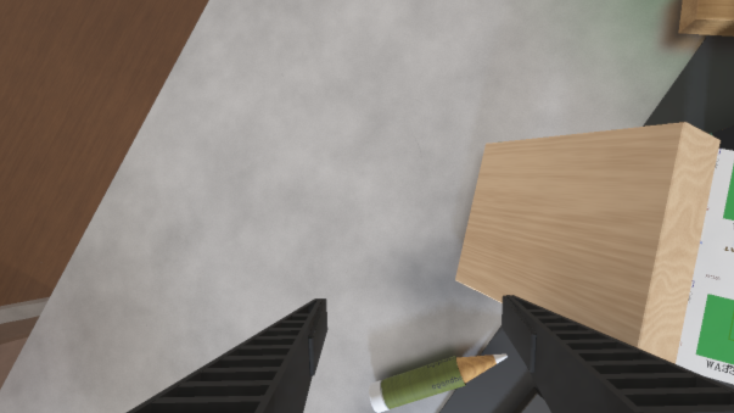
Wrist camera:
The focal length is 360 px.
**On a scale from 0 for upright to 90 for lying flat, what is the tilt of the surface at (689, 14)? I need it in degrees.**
0°

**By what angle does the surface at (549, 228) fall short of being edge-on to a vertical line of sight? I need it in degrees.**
34°

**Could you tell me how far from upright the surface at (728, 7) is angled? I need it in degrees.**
90°

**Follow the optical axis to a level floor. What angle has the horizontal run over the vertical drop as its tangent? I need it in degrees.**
14°

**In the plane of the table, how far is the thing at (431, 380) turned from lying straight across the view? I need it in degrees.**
21°

